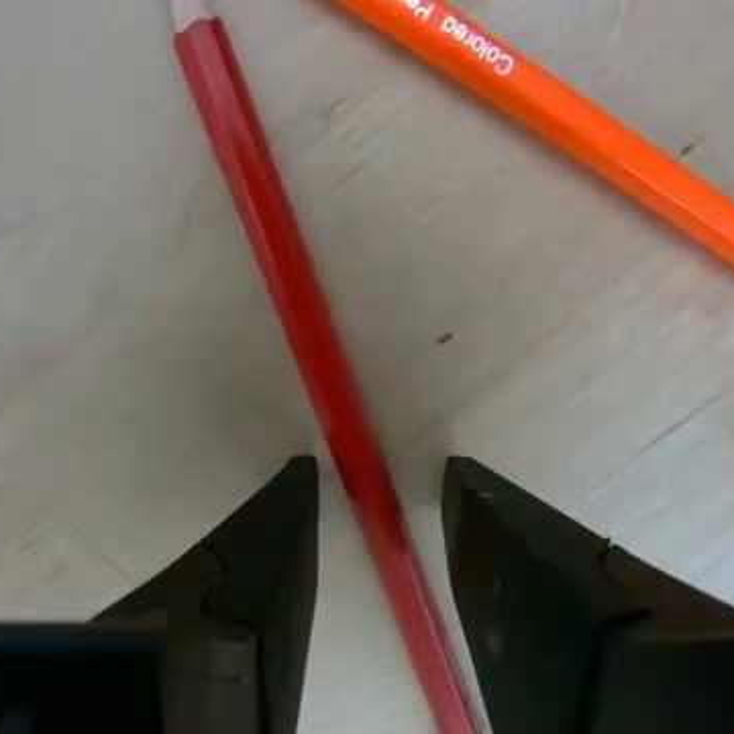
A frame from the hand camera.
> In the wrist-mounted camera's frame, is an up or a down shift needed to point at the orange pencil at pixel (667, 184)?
up
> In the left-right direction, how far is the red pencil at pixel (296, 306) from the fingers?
left by 11 mm
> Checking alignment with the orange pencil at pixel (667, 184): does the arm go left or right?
right
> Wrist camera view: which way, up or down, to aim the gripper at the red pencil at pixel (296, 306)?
up
